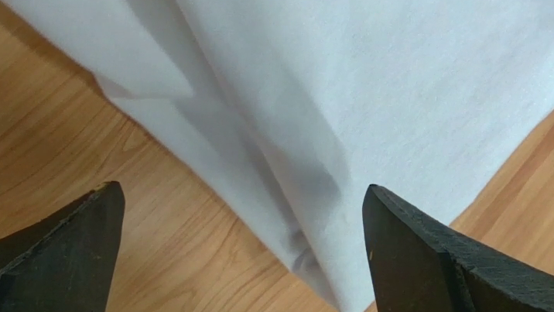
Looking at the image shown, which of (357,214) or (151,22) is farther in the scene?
(357,214)

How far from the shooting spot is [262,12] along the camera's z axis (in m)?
0.130

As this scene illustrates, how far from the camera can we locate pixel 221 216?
0.188 meters

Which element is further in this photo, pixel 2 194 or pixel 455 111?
pixel 455 111

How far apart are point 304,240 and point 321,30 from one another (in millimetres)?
86

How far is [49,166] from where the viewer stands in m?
0.149

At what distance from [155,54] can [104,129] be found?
3.2 cm

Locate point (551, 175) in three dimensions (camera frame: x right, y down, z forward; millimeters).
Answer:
(158, 11, 300)

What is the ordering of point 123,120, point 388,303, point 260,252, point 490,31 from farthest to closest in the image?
point 260,252 → point 490,31 → point 123,120 → point 388,303

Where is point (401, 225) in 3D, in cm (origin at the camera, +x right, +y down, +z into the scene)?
(2.8, 1.6, 11.5)

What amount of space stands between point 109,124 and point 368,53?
0.084 m

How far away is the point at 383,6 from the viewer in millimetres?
156

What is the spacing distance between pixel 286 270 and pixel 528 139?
156 mm

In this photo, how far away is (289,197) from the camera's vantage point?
0.535 feet

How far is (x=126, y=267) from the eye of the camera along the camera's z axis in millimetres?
174

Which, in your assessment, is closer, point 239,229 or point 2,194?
point 2,194

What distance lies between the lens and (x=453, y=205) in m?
0.197

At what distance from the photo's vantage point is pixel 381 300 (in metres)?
0.132

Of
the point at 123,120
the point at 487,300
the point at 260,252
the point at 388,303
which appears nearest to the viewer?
the point at 487,300

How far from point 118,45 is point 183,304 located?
104 millimetres

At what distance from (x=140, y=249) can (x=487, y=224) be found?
0.638 feet

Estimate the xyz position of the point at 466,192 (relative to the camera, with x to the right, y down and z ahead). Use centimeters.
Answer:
(7.2, 1.4, 19.9)

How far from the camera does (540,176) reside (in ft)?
0.968
